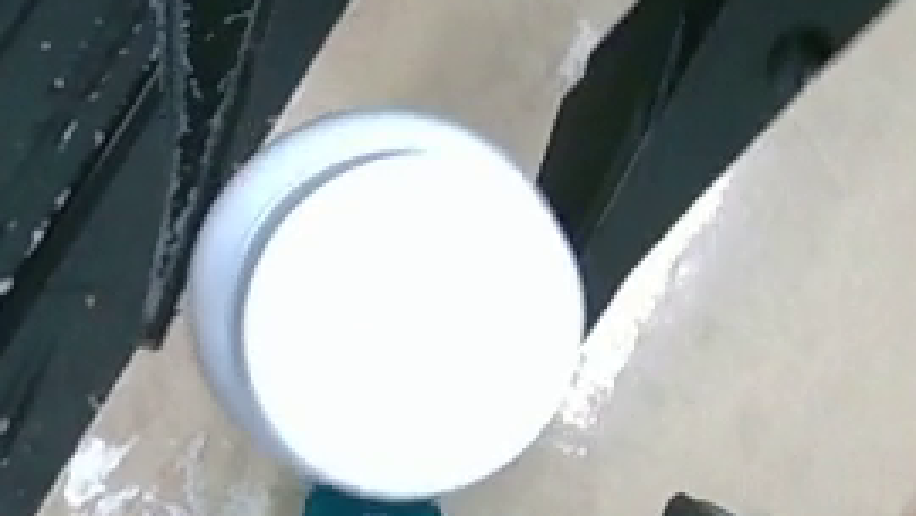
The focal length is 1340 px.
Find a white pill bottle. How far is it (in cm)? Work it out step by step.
Location: (381, 307)
Opposite edges: (240, 171), (535, 437)
Size in the image = sqrt((535 - 240)^2 + (437 - 171)^2) = 397 px
Physical size: about 4.7 cm
Distance from the camera = focal length * physical size / size in the image = 1340 * 4.7 / 397 = 15.9 cm
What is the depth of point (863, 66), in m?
0.42
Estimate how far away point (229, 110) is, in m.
0.19
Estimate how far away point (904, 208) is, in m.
0.41
